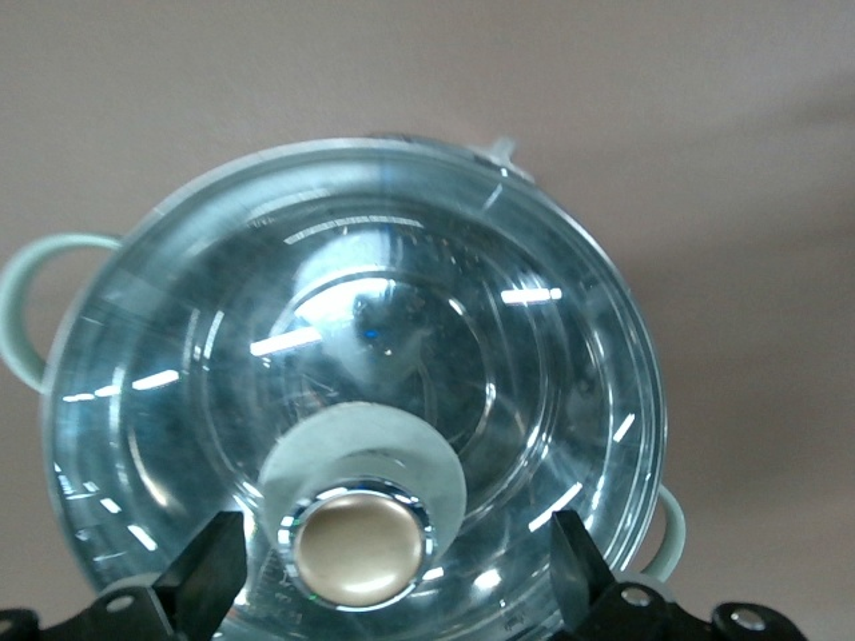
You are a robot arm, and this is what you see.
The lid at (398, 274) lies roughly 13.0 centimeters from the fingertips.
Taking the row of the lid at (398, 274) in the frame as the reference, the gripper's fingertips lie below it.
